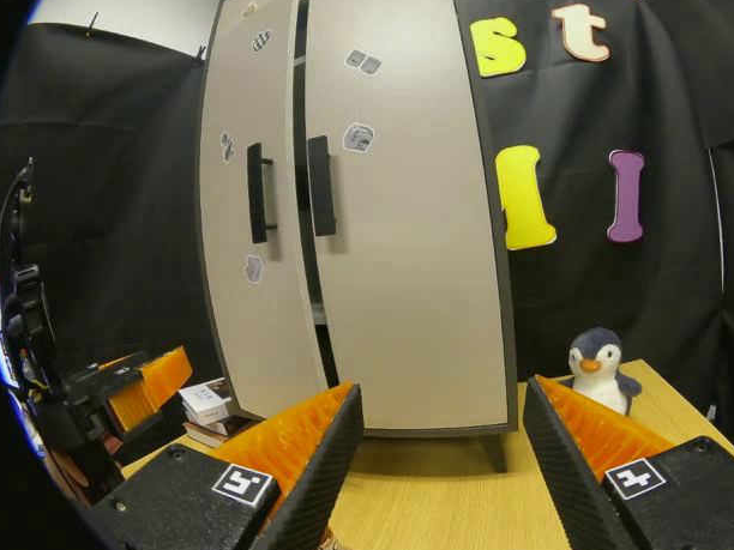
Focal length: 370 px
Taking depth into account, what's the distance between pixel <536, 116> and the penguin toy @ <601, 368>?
71.4cm
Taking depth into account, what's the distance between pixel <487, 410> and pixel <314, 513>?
38.0cm
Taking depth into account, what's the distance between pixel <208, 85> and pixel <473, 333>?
68.1cm
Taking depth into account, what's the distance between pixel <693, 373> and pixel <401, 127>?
120.7cm
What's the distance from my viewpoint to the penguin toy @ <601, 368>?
46.7cm
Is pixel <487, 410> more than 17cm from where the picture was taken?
Yes
